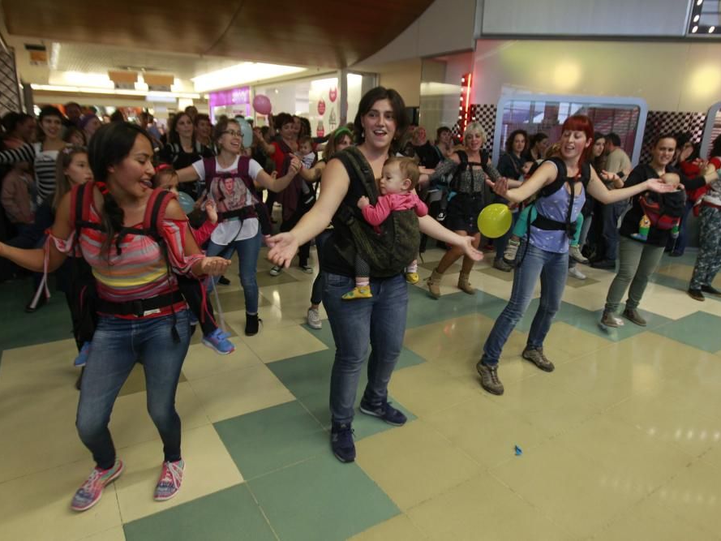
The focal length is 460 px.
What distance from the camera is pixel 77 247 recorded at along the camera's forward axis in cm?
196

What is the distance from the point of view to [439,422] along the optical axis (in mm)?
2951

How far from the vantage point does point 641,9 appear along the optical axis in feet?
24.9

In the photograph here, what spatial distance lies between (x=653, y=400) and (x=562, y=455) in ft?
3.62

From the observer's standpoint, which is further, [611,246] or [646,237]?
[611,246]

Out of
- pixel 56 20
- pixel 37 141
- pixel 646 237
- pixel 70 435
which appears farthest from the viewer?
pixel 56 20

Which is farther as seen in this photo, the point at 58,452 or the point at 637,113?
the point at 637,113

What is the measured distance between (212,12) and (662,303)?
943cm

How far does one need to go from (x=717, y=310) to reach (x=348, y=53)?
32.1 feet

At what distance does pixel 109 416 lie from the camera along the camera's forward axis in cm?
206

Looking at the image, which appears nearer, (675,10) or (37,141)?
(37,141)

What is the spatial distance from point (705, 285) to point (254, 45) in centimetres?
1066

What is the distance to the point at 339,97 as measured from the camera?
13.0m

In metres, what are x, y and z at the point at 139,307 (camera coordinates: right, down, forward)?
(-0.91, 0.15, 1.92)

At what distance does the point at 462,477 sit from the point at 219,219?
2.51m

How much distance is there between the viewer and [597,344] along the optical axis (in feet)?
13.7

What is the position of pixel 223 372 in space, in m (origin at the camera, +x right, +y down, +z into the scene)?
(-1.03, 0.77, 3.50)

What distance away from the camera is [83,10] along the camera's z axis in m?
9.03

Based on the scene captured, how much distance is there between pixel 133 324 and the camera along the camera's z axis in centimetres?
196

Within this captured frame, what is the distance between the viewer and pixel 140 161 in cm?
181

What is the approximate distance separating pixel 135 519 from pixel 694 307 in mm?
5723

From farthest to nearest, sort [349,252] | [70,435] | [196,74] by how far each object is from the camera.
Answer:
[196,74], [70,435], [349,252]

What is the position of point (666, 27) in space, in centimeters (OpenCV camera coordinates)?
(498, -395, 752)
